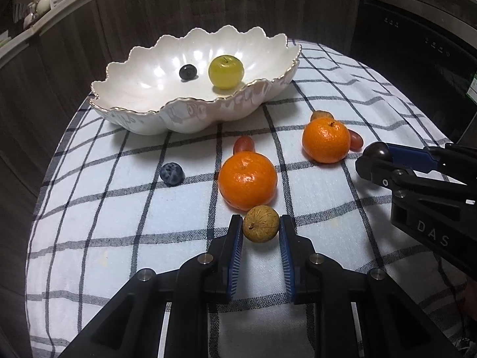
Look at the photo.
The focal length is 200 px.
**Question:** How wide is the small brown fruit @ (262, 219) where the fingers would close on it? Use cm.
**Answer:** 2.0 cm

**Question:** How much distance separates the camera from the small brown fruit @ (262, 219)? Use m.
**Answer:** 0.108 m

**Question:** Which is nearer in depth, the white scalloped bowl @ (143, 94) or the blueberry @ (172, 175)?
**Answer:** The blueberry

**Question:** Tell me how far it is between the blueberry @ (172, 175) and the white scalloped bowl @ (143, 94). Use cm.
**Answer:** 18.7 cm

